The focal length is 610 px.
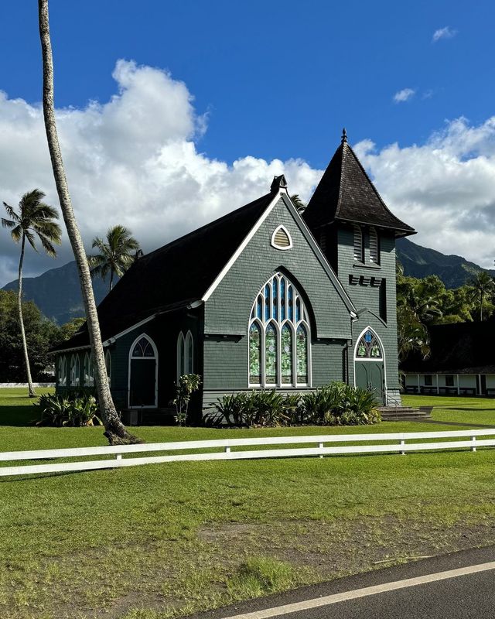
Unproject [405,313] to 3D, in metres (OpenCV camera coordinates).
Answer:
(14.64, 0.39, 56.00)

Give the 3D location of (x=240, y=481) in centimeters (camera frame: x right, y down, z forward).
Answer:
(-13, 336, 1183)

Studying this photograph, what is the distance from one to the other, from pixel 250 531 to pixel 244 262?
57.9 ft

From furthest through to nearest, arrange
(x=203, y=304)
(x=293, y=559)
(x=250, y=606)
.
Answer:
(x=203, y=304) → (x=293, y=559) → (x=250, y=606)

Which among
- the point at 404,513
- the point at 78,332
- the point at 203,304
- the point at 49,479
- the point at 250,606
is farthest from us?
the point at 78,332

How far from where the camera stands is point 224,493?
35.1 ft

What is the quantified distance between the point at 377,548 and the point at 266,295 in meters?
18.6

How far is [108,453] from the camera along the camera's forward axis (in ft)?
44.7

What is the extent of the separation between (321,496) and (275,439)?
14.4 feet

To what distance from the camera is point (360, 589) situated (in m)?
5.91

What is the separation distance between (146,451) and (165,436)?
540 centimetres

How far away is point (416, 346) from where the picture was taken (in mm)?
57219

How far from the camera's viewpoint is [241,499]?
10219 millimetres

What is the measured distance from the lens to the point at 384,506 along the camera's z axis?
962 cm

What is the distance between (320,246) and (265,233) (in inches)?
249

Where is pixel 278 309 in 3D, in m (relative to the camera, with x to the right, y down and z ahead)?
(1.30, 0.02, 25.78)

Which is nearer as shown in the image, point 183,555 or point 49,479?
point 183,555

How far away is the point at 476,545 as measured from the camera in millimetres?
7543

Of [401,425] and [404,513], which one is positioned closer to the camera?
[404,513]

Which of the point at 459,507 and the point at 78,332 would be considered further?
the point at 78,332

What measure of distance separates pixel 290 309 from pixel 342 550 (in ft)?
62.5

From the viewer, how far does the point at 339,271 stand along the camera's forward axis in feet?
98.4

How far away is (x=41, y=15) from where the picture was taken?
16.1 meters
